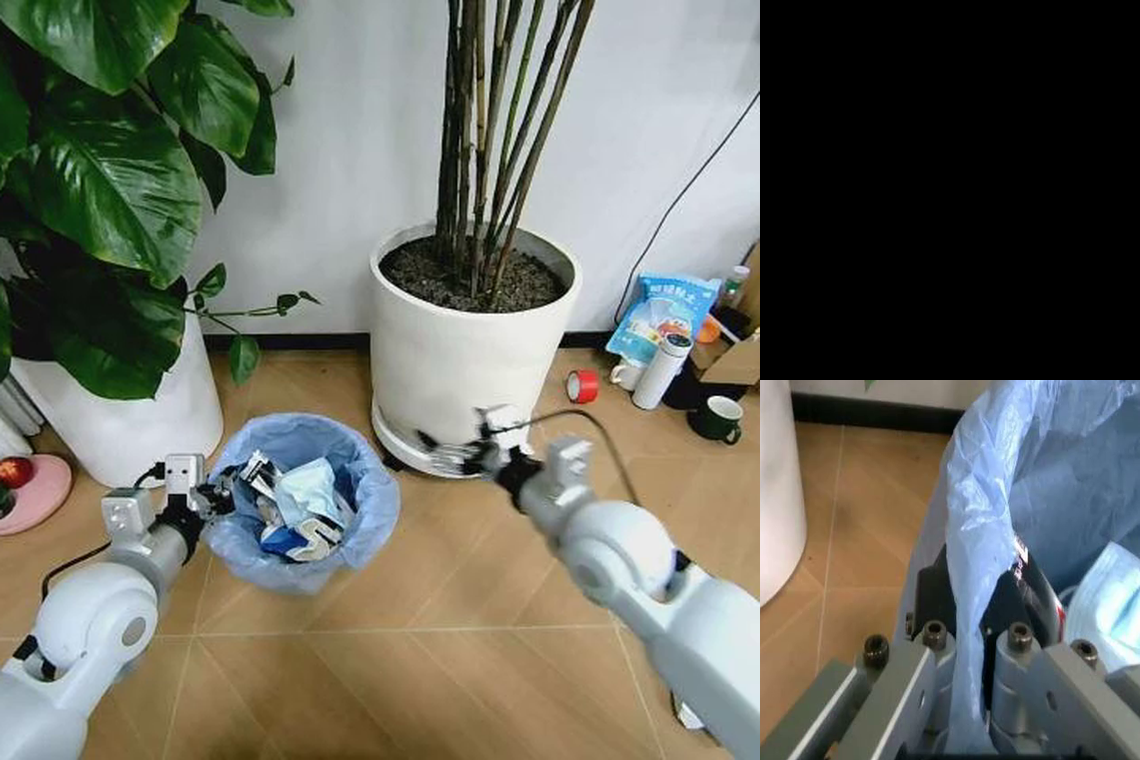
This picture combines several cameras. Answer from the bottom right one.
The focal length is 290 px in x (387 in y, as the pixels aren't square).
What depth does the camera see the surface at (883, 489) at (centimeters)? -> 71.5 cm.
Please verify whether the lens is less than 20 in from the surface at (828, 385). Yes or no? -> No.
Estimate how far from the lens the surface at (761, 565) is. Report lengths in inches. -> 17.6 in.
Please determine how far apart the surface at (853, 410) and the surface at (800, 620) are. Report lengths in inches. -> 20.1 in.
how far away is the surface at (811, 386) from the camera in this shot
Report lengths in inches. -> 29.8 in.
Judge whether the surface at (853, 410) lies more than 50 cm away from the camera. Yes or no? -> Yes.
